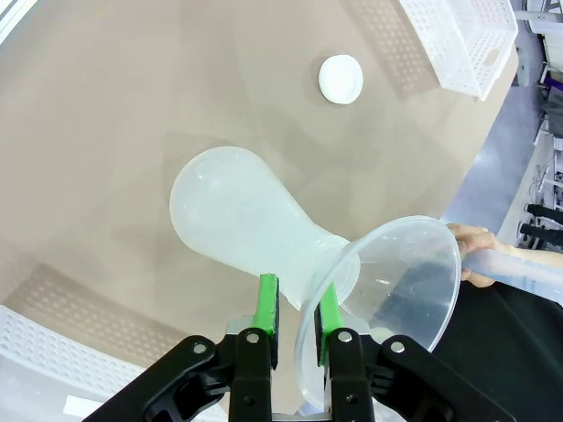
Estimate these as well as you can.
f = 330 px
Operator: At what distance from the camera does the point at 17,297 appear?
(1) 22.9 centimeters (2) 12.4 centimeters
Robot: (1) 22.9 centimeters
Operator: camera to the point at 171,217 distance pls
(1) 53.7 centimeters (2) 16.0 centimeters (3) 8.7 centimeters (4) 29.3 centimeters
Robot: (4) 29.3 centimeters
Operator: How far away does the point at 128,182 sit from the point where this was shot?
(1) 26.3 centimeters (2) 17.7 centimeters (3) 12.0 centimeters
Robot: (1) 26.3 centimeters
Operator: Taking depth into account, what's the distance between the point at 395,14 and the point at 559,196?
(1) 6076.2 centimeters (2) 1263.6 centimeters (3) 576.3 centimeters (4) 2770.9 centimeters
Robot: (3) 576.3 centimeters
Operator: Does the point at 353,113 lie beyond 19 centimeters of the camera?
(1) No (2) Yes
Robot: (2) Yes
